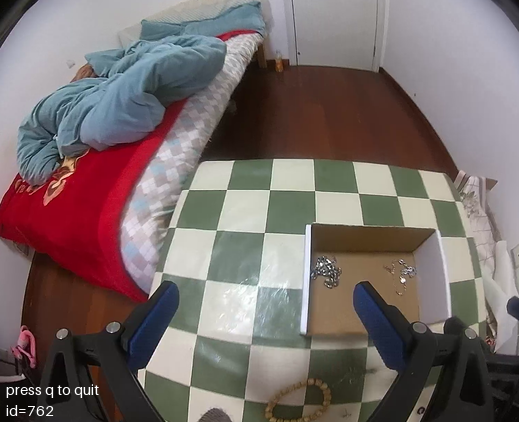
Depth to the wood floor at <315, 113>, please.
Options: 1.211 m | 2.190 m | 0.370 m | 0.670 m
1.211 m
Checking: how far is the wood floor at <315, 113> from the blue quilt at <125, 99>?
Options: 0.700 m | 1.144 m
1.144 m
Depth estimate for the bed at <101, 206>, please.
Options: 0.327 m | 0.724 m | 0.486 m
0.327 m
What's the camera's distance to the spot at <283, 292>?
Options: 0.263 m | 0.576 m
0.263 m
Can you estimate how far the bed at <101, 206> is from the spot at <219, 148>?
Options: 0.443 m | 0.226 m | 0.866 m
0.866 m
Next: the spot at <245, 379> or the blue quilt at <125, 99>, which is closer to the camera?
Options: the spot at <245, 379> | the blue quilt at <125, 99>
the spot at <245, 379>
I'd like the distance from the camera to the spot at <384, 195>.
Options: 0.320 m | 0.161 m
0.320 m
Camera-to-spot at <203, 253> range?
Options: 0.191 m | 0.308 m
0.308 m
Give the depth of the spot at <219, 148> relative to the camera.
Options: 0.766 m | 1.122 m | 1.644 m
1.122 m
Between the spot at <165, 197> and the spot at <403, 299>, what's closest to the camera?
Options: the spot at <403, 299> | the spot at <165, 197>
the spot at <403, 299>
